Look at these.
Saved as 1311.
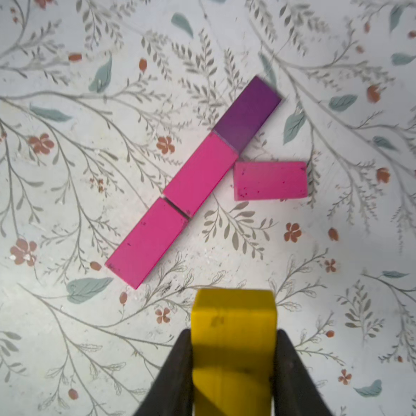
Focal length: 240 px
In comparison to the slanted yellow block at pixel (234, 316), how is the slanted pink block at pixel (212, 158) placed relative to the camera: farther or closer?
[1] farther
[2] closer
1
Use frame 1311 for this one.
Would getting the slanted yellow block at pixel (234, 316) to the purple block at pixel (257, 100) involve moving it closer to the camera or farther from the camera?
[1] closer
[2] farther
2
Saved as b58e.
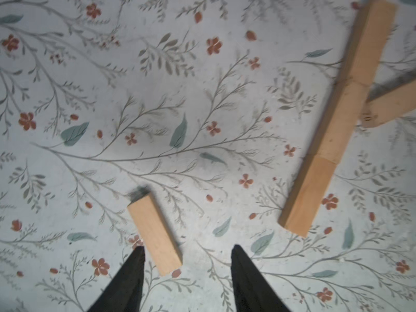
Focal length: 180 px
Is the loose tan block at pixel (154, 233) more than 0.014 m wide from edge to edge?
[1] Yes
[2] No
1
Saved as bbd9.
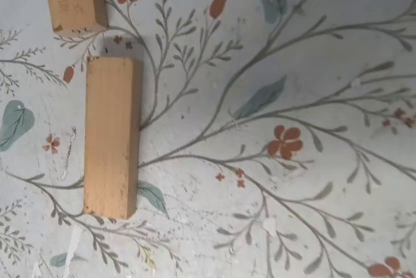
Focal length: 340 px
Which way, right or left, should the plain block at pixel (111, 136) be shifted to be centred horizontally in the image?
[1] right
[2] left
1
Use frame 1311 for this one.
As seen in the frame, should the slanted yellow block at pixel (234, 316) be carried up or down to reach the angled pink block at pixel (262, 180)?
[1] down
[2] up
2
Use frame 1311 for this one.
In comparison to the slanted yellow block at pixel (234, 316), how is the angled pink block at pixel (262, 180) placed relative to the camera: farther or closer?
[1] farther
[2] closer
1
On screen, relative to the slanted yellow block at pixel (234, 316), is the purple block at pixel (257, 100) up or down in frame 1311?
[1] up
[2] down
1
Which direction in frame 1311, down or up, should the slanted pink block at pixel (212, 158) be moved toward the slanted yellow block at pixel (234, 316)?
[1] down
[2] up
1
